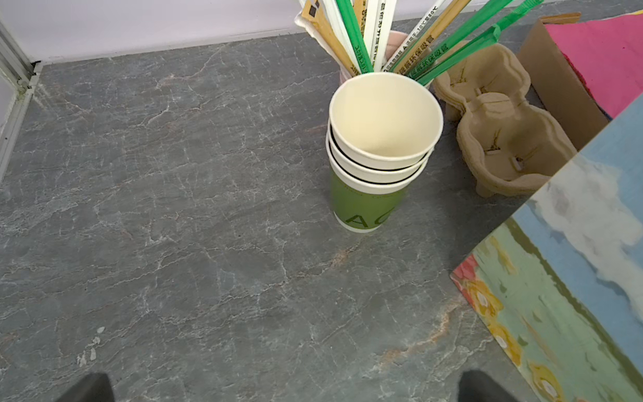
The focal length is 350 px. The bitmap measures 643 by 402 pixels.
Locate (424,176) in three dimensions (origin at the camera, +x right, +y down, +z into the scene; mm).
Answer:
(118, -27, 437)

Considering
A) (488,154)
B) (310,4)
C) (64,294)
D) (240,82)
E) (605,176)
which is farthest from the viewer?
(240,82)

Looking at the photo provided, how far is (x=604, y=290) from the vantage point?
21.7 cm

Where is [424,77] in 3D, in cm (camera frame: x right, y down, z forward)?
(9.5, -10.9, 34.6)

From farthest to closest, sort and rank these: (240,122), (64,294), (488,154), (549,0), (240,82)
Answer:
(549,0), (240,82), (240,122), (488,154), (64,294)

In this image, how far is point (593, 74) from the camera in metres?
0.451

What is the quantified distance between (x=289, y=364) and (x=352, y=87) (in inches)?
9.50

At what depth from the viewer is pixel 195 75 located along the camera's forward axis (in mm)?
509

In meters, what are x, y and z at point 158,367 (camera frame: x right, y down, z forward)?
(-0.156, 0.148, 0.320)

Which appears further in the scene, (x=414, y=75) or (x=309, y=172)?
(x=309, y=172)

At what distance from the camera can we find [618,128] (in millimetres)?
188

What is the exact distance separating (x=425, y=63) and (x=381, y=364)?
275mm

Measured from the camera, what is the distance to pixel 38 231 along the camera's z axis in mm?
377

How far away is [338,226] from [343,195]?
7.1 centimetres

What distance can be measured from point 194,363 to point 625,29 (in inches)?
25.23

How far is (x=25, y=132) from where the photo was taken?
44.5cm

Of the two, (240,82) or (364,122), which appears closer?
(364,122)

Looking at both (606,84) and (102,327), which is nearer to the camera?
(102,327)

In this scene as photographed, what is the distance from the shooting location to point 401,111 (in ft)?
1.055

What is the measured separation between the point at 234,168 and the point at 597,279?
0.347 m

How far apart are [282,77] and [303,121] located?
0.282 feet

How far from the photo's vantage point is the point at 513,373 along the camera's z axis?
339 millimetres

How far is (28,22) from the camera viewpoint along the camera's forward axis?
0.487 m
